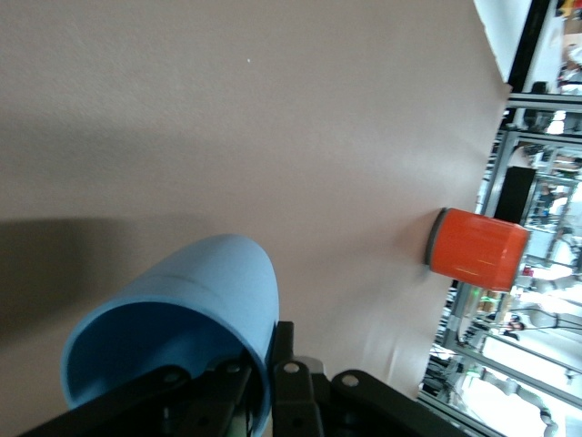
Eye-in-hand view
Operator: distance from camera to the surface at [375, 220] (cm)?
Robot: 59.7 centimeters
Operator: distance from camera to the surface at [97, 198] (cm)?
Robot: 22.1 centimeters
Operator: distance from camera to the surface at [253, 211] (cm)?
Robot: 34.3 centimeters
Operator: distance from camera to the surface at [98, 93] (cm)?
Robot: 20.5 centimeters
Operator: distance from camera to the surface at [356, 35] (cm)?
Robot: 40.5 centimeters
